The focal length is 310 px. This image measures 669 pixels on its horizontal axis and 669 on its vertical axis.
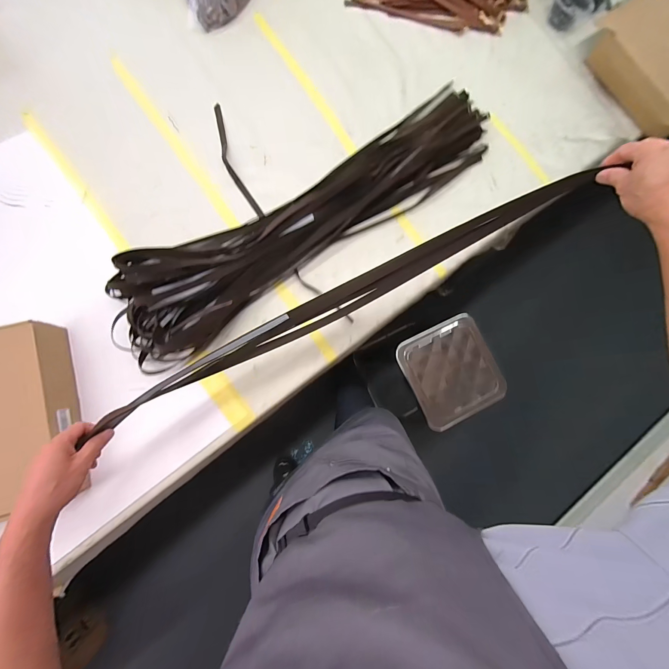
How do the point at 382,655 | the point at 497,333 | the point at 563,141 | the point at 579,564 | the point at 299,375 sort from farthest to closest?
the point at 497,333 → the point at 563,141 → the point at 299,375 → the point at 579,564 → the point at 382,655

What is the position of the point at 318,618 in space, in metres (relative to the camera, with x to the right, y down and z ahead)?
(-0.012, 0.211, 0.229)

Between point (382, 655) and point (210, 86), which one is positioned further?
point (210, 86)

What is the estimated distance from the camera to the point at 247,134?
72.7cm

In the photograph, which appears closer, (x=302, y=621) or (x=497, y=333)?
(x=302, y=621)

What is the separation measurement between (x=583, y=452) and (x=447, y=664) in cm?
126.7

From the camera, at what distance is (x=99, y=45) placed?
0.70 meters

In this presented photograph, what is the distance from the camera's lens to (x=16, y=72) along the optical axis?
67.2 centimetres

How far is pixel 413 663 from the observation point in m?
0.18

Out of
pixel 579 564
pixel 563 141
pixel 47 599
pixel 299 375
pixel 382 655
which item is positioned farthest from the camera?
pixel 563 141

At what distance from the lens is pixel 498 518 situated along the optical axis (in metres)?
1.29

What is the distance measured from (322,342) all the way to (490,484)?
3.833ft

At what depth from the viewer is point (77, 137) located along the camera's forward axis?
671 millimetres

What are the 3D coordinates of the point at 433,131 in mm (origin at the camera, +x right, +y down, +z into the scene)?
(245, -501, 759)

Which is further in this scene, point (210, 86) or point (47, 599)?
point (210, 86)

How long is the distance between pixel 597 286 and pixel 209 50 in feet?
4.60

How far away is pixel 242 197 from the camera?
71.0 centimetres

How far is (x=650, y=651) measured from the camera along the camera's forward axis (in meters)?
0.16

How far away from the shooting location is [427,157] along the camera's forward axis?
29.42 inches

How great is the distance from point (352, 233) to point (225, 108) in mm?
423

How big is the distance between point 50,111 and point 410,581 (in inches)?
41.58

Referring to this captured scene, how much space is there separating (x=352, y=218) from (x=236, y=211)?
266 mm

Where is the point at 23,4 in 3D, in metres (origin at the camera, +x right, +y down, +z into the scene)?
(-0.701, -0.745, 0.693)
